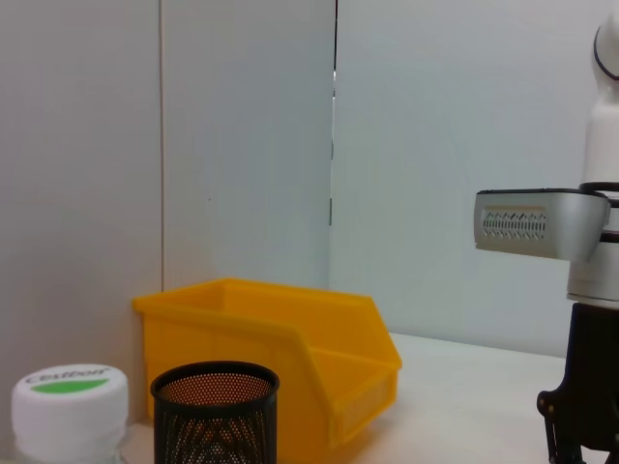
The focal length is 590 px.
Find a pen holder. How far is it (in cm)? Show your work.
Location: (215, 411)
Opposite edges: (155, 412), (276, 412)
Size in the image = 276 - 155 = 121 px
Actual size: about 7.4 cm
Distance = focal length * actual size / size in the image = 590 * 7.4 / 121 = 36.1 cm
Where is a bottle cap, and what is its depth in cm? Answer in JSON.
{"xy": [71, 404], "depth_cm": 16.2}
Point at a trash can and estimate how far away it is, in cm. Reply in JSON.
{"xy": [281, 338], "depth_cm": 46.5}
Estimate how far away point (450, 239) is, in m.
0.86
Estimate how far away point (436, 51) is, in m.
0.83
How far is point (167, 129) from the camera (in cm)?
57.1
